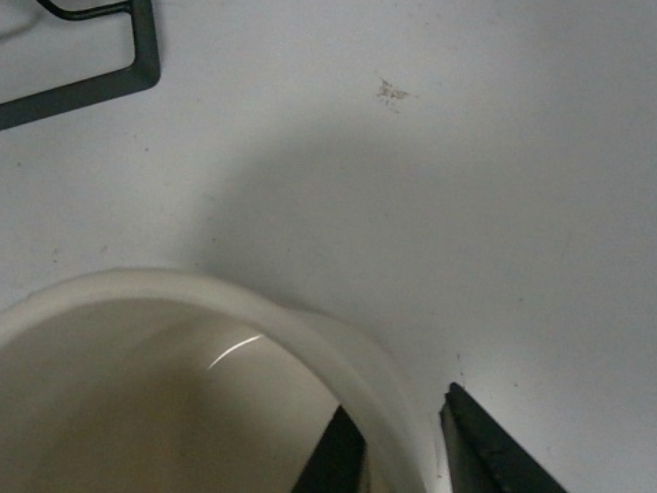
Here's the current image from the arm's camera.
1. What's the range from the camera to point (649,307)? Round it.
Depth: 0.15 metres.
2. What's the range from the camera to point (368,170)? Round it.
Depth: 0.18 metres.
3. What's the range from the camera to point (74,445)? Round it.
Depth: 0.12 metres.
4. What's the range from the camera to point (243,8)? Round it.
Depth: 0.20 metres.
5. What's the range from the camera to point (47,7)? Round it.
Depth: 0.19 metres.
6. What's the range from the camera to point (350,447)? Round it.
Depth: 0.08 metres.
